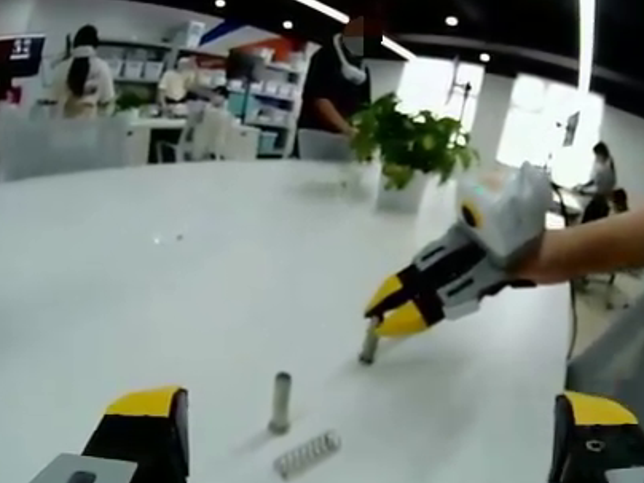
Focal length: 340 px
The distance between the camera and the spot at pixel [630, 233] comes out to 0.221 metres.
The distance between the lens and the spot at pixel [469, 45] is 3.974 metres.
In this image, the depth of the spot at pixel [190, 480] is roughly 0.176 metres.
Seen from the camera, the spot at pixel [231, 72] lies at a depth of 3.642 metres.
The spot at pixel [349, 354] lies at roughly 0.337 metres from the camera.
The distance from the camera to the spot at pixel [270, 196] is 0.880 metres.
The z-distance from the camera to the spot at pixel [185, 21] is 4.106 metres.
